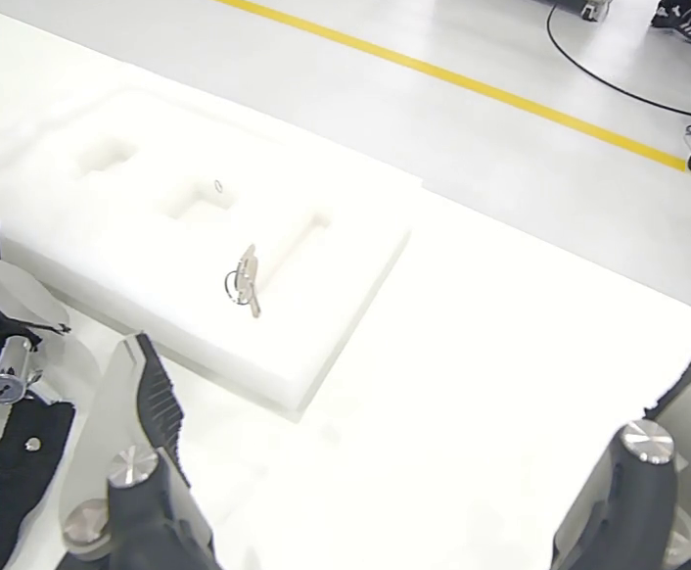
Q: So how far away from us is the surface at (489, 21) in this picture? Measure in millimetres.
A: Approximately 2330 mm
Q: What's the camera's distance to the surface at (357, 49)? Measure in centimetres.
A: Approximately 199.4 cm
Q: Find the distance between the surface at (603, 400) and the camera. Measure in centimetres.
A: Approximately 30.7 cm
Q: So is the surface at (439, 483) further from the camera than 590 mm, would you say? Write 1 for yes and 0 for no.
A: 0
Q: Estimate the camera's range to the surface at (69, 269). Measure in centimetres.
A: Approximately 31.8 cm
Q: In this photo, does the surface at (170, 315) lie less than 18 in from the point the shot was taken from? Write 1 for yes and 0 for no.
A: 1
